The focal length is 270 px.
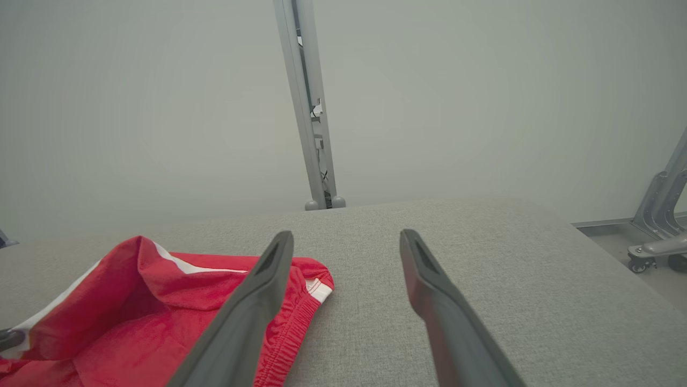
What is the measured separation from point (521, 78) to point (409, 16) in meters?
0.303

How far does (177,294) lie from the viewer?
0.737ft

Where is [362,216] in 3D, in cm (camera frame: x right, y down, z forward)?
(3.1, 0.2, 42.4)

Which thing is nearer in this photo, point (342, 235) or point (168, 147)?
point (342, 235)

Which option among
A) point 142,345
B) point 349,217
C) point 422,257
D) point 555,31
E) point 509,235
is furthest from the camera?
point 555,31

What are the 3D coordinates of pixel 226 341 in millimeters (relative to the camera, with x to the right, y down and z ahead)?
(-27, 30, 62)

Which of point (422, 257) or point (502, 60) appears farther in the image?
point (502, 60)

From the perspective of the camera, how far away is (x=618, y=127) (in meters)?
0.660

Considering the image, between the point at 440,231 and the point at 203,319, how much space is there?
0.971ft

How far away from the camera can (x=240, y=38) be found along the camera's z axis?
22.23 inches

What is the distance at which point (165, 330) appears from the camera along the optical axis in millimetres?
221

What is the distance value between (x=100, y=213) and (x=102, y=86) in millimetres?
374

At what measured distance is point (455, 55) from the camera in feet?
1.929

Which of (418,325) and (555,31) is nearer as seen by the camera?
(418,325)

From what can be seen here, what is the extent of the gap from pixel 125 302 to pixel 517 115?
0.826 meters

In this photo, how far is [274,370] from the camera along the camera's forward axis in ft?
0.589

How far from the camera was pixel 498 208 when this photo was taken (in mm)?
409

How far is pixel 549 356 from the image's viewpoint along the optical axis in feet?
0.664

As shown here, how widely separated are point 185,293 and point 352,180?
573 mm

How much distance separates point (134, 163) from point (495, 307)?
861mm

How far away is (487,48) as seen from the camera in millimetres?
579

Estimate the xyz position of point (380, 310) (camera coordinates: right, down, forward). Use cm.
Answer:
(3.6, 9.2, 25.3)

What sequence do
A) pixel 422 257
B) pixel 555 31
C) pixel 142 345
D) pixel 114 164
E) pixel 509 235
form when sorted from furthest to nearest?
pixel 114 164
pixel 555 31
pixel 509 235
pixel 142 345
pixel 422 257
